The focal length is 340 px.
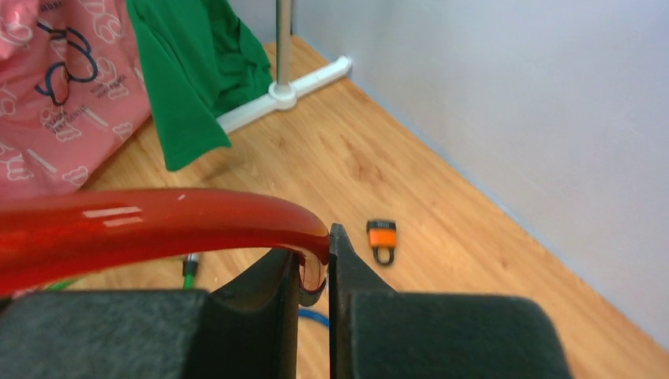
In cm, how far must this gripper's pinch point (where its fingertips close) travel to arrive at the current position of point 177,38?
37.5

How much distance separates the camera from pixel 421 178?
63.7 centimetres

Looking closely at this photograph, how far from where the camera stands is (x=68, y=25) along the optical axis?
0.47 metres

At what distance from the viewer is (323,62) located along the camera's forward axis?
2.657 ft

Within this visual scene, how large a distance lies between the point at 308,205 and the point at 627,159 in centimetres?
44.8

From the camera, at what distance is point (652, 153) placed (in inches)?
16.23

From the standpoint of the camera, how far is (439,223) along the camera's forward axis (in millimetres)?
583

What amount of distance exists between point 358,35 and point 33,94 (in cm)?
55.7

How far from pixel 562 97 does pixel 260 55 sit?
58.5 cm

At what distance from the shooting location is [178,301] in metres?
0.03

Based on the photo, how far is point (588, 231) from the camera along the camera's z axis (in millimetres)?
515

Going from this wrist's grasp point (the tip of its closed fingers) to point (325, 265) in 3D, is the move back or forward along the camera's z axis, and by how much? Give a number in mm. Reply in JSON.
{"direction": "back", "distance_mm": 54}

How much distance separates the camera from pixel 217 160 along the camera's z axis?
604mm

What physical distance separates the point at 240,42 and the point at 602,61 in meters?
0.65

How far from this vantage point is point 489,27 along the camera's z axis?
1.619ft

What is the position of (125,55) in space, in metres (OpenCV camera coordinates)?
(-0.340, -0.217, 0.554)

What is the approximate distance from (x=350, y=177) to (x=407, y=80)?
0.734 ft

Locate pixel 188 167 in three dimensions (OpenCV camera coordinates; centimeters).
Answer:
(-24.7, -3.4, 58.7)

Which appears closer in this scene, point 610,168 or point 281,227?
point 281,227

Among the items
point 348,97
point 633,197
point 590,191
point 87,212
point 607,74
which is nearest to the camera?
point 87,212

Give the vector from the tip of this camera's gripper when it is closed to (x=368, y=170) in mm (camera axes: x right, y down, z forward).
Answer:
(75, -52, 484)

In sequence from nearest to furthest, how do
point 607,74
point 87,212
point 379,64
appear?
1. point 87,212
2. point 607,74
3. point 379,64

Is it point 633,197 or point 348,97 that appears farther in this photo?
point 348,97

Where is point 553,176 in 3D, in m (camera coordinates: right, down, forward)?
(0.342, -0.017, 0.519)

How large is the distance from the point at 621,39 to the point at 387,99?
1.307ft

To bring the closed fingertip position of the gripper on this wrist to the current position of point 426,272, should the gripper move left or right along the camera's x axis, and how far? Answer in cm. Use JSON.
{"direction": "right", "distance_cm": 15.3}

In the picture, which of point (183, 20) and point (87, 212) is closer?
point (87, 212)
